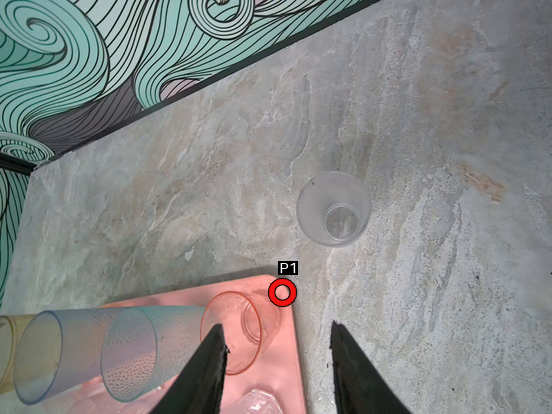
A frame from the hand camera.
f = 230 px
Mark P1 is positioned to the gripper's right.
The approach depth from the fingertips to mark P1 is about 164 mm.
